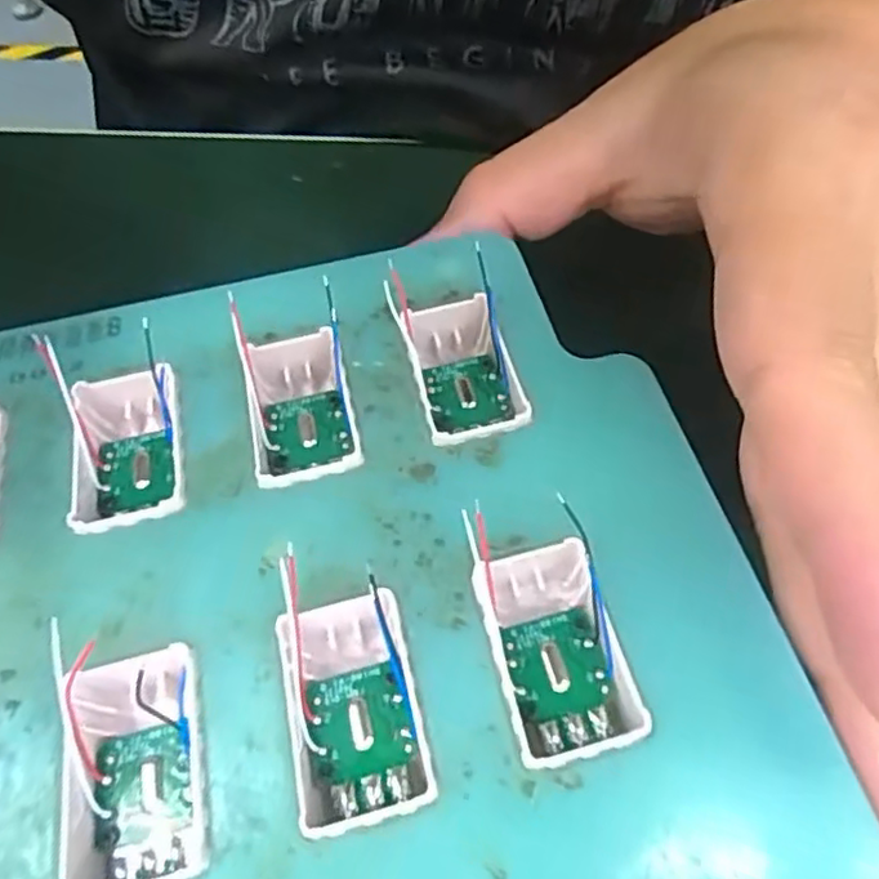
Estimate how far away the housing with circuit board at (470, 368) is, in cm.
15.2
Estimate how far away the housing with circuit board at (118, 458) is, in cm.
14.3
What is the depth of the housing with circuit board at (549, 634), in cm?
12.1
